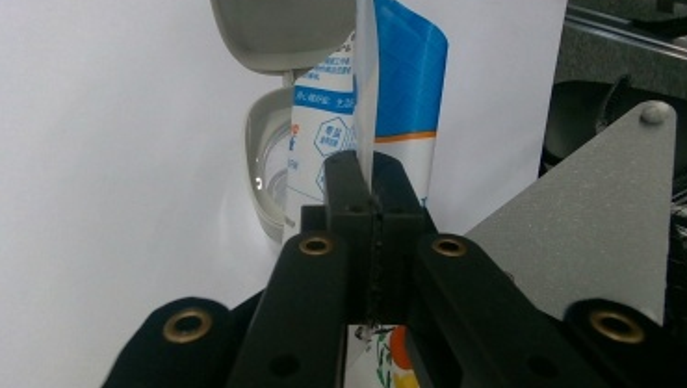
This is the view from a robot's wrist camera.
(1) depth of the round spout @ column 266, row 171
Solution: That's 19.9 centimetres.
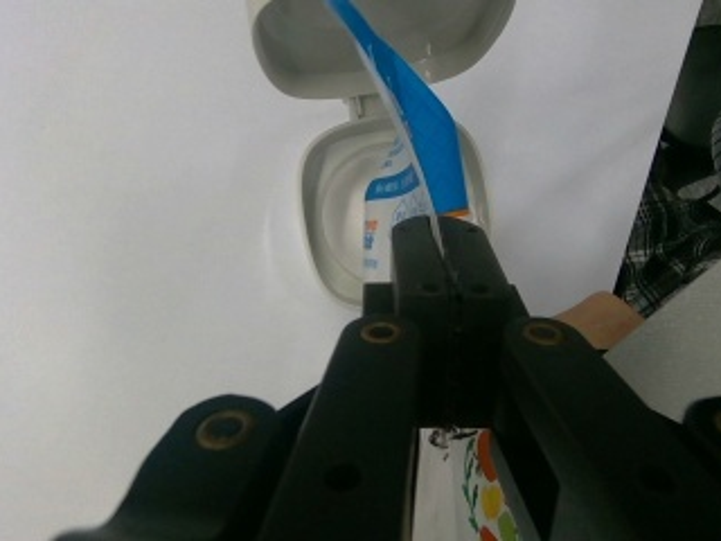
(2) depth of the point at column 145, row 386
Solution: That's 29.3 centimetres.
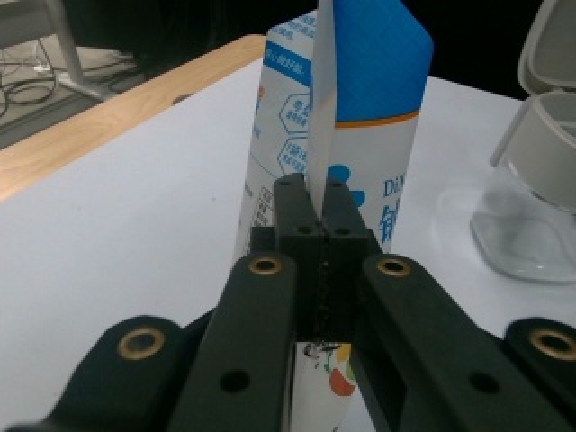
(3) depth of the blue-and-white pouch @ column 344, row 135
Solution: That's 12.5 centimetres.
